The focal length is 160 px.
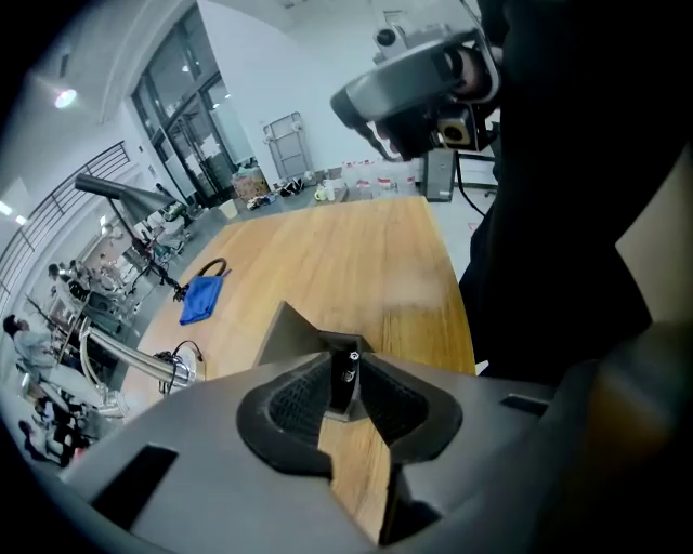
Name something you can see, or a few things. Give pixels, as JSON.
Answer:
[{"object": "marker", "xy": [345, 376]}]

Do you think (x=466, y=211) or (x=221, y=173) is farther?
(x=221, y=173)

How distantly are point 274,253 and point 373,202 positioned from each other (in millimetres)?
384

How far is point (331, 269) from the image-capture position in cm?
37.5

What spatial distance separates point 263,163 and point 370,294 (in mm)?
3074

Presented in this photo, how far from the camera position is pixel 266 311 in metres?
0.333

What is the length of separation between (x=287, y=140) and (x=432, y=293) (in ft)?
9.151

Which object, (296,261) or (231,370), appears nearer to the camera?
(231,370)

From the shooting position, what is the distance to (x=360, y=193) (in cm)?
209.4

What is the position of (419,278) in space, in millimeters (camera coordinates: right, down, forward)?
(145, 6, 309)

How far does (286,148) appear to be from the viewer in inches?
78.65

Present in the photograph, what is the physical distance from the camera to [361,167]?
2.024 m

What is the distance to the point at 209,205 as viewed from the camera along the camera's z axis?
11.036 ft

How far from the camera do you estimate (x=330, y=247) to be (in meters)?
0.432

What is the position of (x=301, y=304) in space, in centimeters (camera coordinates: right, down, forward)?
(-9.3, 6.0, 32.6)

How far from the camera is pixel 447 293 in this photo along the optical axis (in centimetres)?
27.3

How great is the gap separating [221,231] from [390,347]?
988mm
